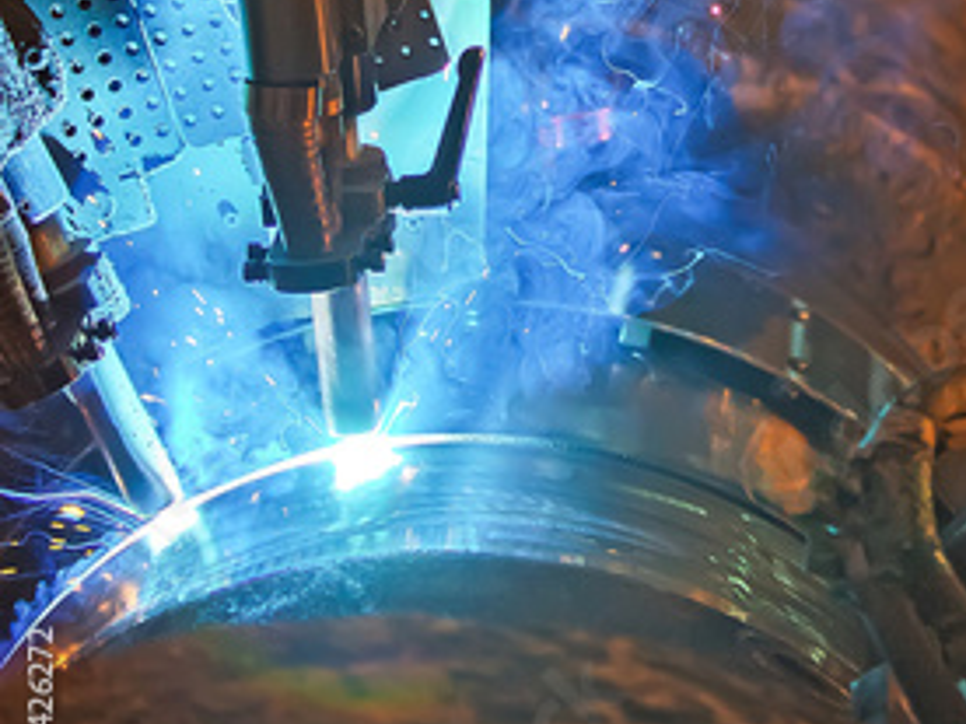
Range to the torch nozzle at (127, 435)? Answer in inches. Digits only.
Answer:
56.0
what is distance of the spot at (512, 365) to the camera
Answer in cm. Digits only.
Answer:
145.5
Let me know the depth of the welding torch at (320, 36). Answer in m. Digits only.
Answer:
1.315
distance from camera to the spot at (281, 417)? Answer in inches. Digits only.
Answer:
58.2
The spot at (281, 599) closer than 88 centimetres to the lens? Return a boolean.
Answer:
false
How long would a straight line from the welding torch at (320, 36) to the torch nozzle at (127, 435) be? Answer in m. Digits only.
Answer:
0.229
